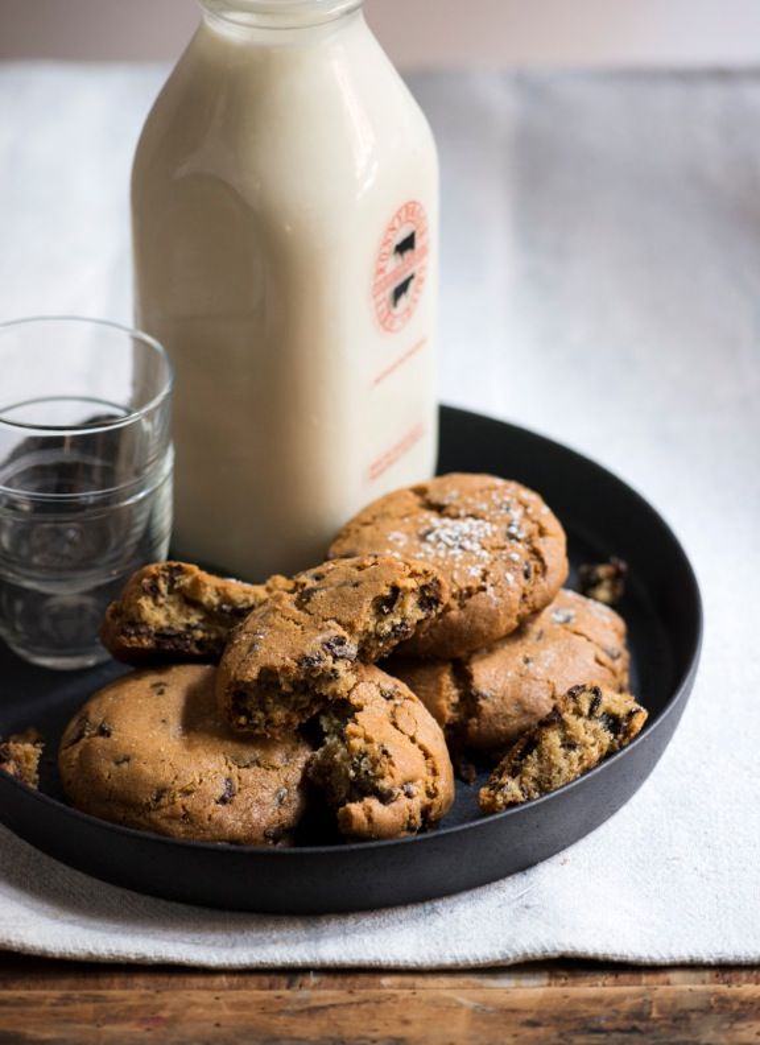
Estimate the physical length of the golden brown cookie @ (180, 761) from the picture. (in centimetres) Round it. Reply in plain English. The object referred to as the golden brown cookie @ (180, 761) is roughly 8 cm long.
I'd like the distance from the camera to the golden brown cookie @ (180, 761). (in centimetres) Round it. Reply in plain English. The z-distance from the camera to the golden brown cookie @ (180, 761) is 71 cm.
